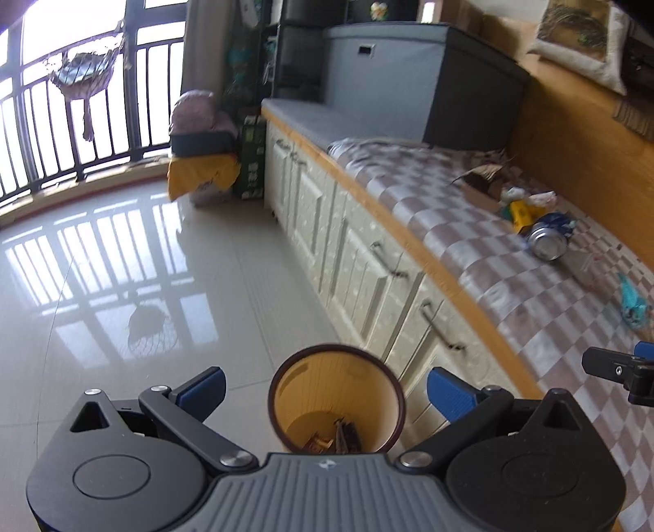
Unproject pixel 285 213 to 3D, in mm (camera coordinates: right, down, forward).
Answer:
(-158, -333, 1141)

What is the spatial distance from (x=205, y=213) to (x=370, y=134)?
951 mm

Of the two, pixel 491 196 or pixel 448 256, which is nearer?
pixel 448 256

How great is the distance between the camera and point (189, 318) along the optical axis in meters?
0.92

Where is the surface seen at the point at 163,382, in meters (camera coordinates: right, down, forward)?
(-0.455, 0.233, 0.746)

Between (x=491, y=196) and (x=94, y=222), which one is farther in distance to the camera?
(x=94, y=222)

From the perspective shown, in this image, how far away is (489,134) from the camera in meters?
0.70

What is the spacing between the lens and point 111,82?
1.12 m

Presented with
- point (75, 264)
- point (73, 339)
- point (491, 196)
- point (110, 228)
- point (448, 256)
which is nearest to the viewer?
point (448, 256)

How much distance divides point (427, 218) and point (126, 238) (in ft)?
4.39

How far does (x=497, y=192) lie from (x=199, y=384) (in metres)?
0.57

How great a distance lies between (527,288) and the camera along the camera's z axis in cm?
33.0

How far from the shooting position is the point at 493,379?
0.37 m

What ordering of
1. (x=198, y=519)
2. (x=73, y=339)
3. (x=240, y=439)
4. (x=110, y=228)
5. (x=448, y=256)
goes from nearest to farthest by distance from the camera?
1. (x=198, y=519)
2. (x=448, y=256)
3. (x=240, y=439)
4. (x=73, y=339)
5. (x=110, y=228)

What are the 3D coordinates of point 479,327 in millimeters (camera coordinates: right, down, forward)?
(192, 35, 349)

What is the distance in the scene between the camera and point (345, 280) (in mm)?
768

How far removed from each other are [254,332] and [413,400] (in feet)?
1.75

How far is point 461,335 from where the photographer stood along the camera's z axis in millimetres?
422

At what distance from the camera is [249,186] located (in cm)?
143.2

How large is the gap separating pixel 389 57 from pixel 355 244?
0.57 metres

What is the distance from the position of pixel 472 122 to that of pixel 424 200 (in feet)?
1.44

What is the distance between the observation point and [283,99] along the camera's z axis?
1.08m
